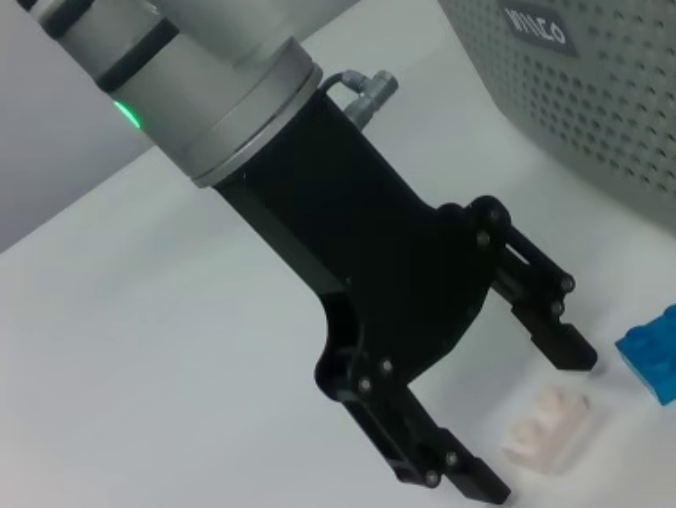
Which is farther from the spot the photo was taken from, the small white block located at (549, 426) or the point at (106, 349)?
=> point at (106, 349)
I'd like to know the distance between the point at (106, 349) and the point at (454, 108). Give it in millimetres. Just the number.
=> 241
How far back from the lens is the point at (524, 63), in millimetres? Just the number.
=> 455
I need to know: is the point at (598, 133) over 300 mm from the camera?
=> Yes.
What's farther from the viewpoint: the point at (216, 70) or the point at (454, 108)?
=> point at (454, 108)
